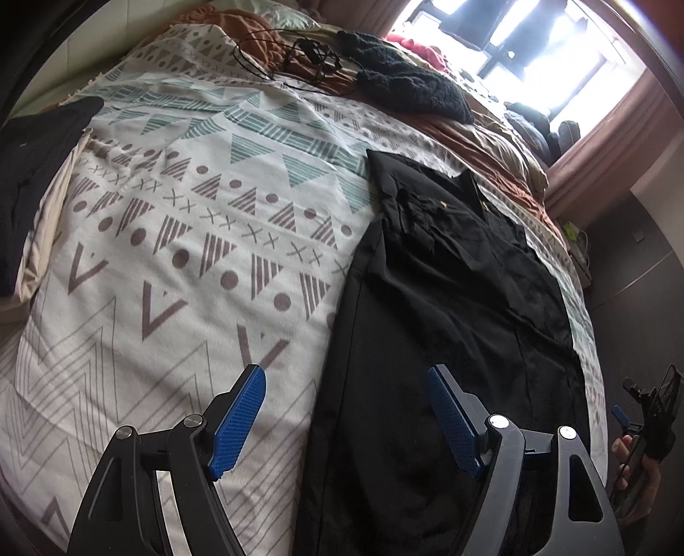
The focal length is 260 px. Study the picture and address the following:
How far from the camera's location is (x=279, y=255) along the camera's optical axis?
0.228 m

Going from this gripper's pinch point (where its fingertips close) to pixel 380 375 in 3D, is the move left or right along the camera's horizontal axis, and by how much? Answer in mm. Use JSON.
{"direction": "right", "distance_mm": 28}

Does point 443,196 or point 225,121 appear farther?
point 443,196

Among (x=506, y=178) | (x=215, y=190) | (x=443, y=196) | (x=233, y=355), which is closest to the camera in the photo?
(x=233, y=355)

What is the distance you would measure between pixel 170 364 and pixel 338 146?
0.381m

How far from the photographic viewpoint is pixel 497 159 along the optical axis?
2.416 ft

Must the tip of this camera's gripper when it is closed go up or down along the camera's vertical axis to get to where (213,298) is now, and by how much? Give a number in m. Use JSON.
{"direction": "up", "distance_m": 0.033}

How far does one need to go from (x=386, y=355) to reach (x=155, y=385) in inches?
6.80

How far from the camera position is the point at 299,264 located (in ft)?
0.761

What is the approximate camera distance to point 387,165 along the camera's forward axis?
37.3 cm

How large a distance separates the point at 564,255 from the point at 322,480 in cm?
105.5

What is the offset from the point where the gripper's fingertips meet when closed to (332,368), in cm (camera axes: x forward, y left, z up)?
(5.2, 0.8, -1.7)

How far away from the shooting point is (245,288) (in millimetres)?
192

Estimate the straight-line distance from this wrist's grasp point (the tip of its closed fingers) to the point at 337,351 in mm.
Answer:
61

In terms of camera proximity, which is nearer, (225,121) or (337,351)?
(337,351)

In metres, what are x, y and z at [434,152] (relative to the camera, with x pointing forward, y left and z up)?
(0.549, -0.224, 0.355)

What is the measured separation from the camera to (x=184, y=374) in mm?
142

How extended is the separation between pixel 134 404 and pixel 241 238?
0.537 ft

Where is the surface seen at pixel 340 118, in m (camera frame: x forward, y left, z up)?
(0.453, 0.008, 0.369)

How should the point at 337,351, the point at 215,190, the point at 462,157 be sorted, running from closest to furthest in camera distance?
1. the point at 337,351
2. the point at 215,190
3. the point at 462,157

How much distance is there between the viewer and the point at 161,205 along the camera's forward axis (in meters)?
0.186

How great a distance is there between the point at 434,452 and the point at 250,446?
141 mm

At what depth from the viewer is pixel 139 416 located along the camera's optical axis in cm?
11.4

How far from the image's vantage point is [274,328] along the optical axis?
0.187 m

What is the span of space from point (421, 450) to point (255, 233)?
0.235 meters

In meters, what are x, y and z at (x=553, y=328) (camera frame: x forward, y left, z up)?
(0.384, -0.408, -0.063)

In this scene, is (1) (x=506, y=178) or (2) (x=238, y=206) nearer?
(2) (x=238, y=206)
